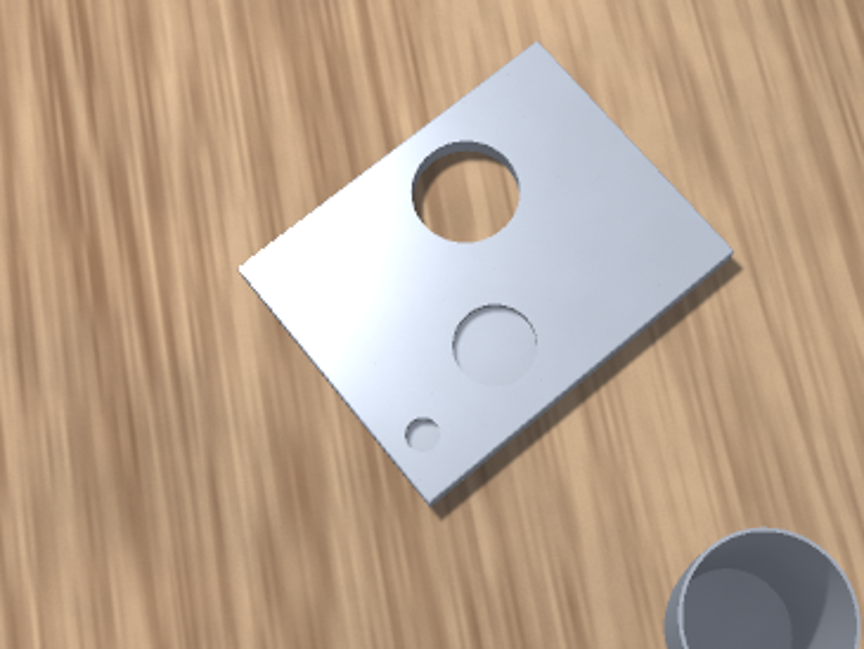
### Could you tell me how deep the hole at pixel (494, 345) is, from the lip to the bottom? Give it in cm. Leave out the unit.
0.3

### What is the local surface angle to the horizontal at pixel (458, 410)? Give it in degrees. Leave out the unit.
0

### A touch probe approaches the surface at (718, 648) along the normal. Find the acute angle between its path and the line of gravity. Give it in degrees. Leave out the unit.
0

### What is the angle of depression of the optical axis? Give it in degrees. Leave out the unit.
74

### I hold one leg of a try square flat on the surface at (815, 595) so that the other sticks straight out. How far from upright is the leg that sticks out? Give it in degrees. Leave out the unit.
87

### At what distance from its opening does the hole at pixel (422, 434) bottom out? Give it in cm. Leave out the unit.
0.4

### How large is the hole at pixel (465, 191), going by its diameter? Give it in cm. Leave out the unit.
4.1

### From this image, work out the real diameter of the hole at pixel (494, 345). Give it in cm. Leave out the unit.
3.1

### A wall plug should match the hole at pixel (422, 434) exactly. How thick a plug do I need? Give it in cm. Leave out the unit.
1.2

